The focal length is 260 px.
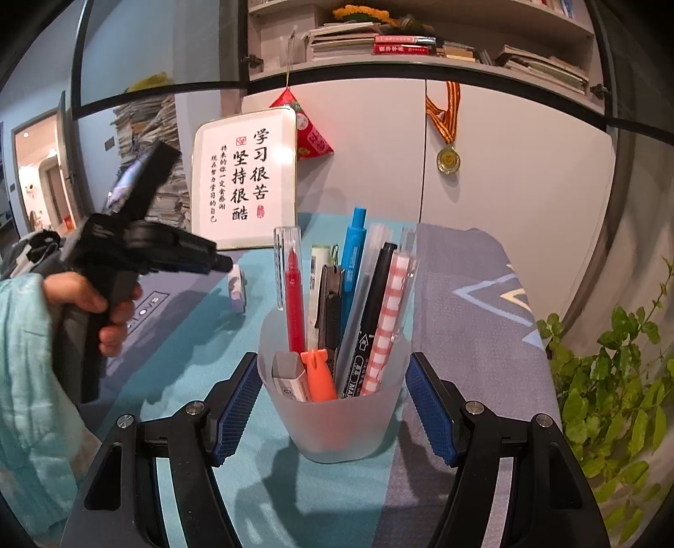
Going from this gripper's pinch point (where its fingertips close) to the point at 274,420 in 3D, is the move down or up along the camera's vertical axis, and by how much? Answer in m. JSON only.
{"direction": "down", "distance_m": 0.063}

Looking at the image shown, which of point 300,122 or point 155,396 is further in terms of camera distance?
point 300,122

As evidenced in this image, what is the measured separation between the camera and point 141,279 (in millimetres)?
344

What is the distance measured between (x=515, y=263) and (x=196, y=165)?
0.77 m

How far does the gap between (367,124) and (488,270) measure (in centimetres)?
44.5

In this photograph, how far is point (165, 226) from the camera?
14.9 centimetres

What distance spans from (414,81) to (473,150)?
0.21 metres

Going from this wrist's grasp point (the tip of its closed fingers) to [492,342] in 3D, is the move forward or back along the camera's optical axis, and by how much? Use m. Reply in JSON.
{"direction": "forward", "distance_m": 0.093}

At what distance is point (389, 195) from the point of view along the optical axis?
619 mm

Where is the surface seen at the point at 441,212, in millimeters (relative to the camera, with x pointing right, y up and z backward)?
(265, 189, -591)

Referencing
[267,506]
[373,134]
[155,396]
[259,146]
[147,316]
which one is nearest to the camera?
[267,506]

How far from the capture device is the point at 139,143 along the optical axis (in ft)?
2.76

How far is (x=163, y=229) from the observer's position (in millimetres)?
146

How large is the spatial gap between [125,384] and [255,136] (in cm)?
39.6

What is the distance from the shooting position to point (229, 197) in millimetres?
382

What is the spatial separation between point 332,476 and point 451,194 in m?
0.61

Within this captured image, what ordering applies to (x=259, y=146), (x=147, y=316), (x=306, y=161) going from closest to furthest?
(x=147, y=316), (x=259, y=146), (x=306, y=161)

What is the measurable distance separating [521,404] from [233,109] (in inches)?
34.49

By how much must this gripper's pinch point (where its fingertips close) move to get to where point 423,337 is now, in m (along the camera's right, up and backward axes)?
(0.085, -0.011, -0.108)

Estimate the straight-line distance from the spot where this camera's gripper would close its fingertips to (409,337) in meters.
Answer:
0.13

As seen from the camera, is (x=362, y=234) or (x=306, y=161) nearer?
(x=362, y=234)

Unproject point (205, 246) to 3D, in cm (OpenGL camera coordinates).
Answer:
(-10.0, 3.2, -18.3)

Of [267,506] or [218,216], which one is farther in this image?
[218,216]

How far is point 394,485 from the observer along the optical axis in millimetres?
127

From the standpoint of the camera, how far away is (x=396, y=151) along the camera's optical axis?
548 mm

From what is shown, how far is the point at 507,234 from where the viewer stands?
54.6 cm

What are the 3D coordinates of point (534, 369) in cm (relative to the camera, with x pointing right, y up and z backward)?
(19.3, -7.8, -18.7)
